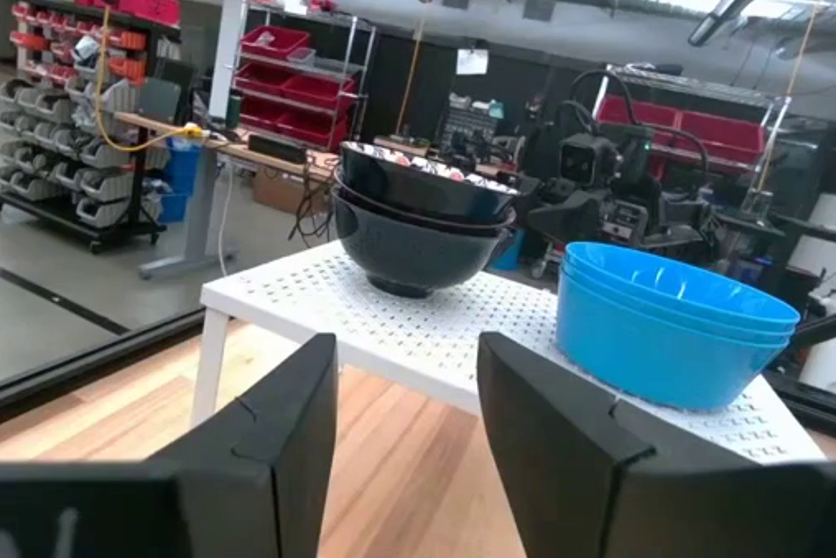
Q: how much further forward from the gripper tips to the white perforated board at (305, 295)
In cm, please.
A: 18.7 cm
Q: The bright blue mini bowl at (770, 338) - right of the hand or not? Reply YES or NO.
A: YES
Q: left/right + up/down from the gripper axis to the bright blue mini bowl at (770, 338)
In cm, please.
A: 17.8 cm to the right / 5.8 cm down
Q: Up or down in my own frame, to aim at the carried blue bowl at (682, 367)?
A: Down
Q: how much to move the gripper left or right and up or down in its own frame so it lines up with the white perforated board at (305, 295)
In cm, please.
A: 4.4 cm to the left / 6.4 cm down
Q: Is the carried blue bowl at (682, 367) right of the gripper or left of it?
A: Right
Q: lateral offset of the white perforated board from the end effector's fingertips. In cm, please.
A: 4.4 cm to the left
